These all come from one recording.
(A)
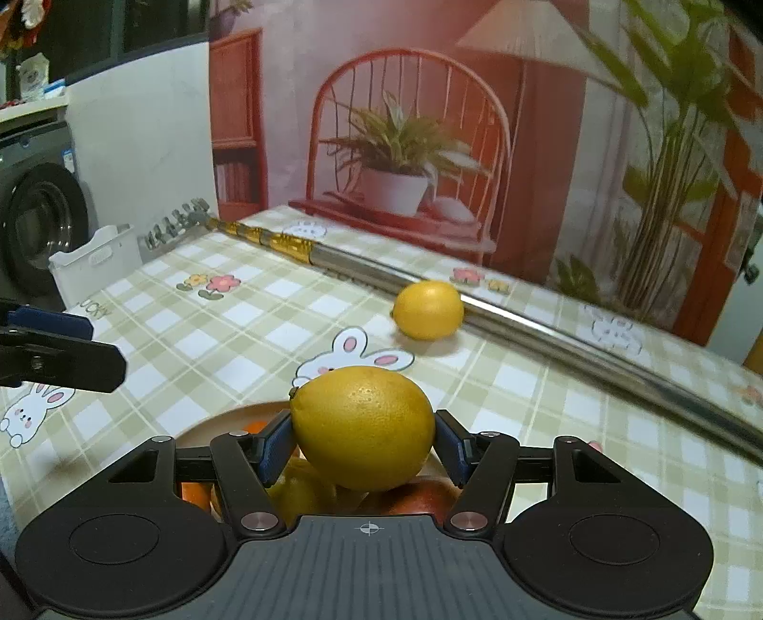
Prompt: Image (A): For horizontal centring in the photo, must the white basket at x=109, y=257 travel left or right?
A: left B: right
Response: B

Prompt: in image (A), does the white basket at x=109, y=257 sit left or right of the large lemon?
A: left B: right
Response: A

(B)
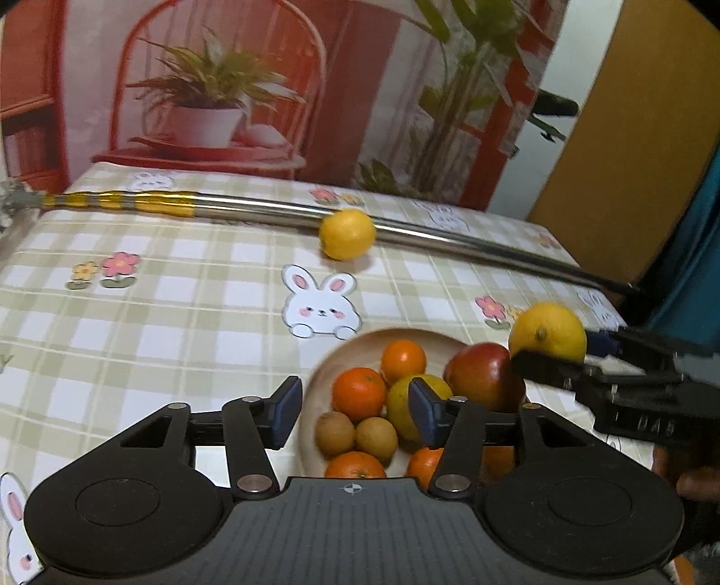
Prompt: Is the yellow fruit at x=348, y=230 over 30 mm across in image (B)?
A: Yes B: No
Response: A

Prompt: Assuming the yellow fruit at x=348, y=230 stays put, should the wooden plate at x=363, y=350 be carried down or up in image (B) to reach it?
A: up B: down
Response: A

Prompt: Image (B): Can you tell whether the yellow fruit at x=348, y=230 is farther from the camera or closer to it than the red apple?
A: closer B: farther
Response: B

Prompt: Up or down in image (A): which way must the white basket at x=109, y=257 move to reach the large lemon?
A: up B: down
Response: B

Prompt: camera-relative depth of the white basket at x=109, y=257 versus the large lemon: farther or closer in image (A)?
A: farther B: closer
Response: A

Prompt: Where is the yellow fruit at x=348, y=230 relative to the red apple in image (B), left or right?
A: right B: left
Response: B

